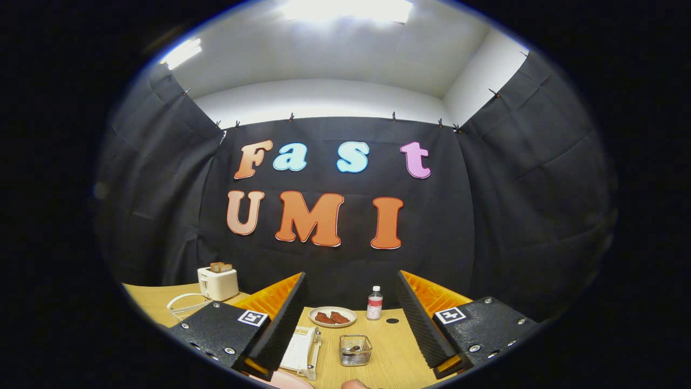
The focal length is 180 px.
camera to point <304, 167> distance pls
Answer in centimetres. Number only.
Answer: 98.1
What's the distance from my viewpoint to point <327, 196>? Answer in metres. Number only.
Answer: 0.904
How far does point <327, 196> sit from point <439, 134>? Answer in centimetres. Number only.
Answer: 91.4
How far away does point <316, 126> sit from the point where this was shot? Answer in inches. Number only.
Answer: 43.9
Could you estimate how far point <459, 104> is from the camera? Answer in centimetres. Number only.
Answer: 132.6
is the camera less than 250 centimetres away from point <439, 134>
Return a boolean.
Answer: True
